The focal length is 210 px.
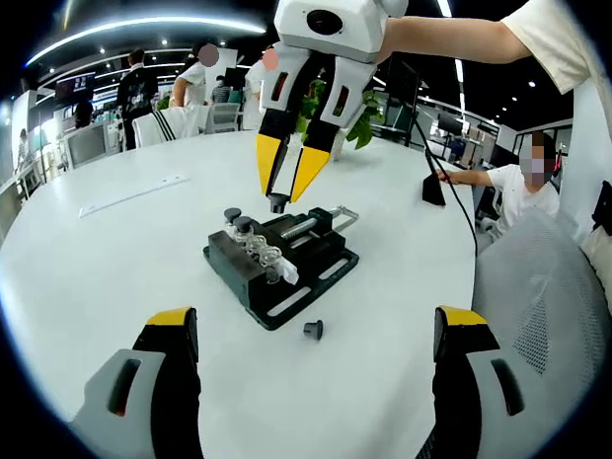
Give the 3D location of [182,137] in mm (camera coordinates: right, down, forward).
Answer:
(-673, -486, 908)

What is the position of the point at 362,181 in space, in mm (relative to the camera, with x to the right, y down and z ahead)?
(165, -140, 583)

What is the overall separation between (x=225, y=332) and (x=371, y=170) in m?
0.69

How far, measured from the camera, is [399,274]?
261mm

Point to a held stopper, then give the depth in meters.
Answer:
(277,201), 0.175 meters

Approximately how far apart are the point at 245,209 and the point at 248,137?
2.603 ft

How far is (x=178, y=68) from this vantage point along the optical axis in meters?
3.79

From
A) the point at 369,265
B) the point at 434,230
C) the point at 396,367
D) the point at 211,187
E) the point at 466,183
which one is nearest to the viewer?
the point at 396,367

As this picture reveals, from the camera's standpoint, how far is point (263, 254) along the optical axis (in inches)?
7.69

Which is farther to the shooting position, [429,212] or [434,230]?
[429,212]

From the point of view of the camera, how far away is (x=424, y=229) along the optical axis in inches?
14.98

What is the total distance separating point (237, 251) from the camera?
0.656ft

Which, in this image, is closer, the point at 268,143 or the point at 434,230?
the point at 268,143

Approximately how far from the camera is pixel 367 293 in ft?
0.76

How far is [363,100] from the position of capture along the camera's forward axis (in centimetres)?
13.7

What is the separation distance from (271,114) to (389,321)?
9.01 inches

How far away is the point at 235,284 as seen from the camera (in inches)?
7.62

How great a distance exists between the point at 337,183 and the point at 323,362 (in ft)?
1.49
